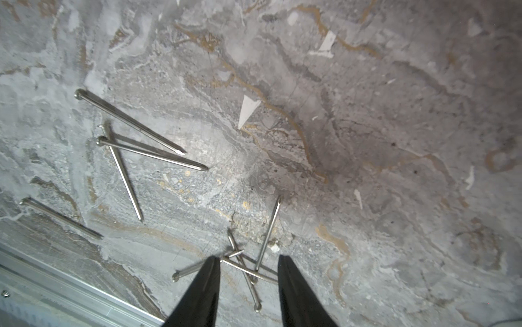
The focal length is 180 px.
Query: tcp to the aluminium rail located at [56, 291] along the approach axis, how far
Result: about 60 mm
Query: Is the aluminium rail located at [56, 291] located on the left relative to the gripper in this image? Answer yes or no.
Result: yes
